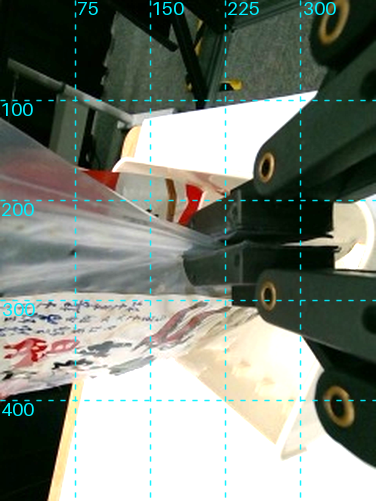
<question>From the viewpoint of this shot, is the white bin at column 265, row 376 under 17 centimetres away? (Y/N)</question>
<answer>N.</answer>
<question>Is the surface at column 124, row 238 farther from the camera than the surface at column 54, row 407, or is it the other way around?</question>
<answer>The surface at column 54, row 407.</answer>
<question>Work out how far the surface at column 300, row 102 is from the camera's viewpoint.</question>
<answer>28.3 centimetres.</answer>
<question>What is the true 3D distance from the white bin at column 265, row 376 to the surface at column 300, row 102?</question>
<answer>21.9 centimetres.</answer>
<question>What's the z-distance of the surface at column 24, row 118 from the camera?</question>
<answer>163.0 centimetres.</answer>
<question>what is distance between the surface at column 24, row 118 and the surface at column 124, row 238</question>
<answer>181.1 centimetres.</answer>
